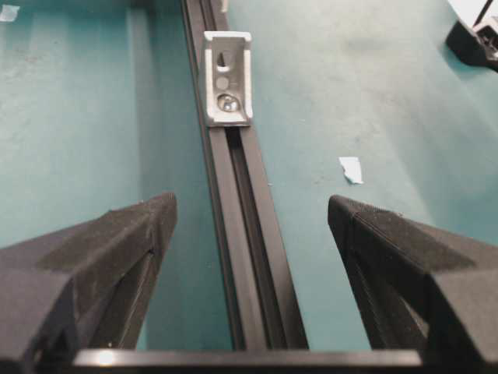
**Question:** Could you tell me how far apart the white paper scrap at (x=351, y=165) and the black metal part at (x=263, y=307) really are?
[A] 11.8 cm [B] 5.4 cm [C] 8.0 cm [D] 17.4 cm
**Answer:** A

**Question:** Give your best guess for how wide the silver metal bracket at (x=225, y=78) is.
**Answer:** 2.1 cm

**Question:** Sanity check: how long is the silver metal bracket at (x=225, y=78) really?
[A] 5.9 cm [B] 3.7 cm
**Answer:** B

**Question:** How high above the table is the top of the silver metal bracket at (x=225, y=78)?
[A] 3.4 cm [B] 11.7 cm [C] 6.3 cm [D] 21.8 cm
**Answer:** C

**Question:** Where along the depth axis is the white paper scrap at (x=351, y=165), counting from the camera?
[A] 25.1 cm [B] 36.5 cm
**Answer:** A

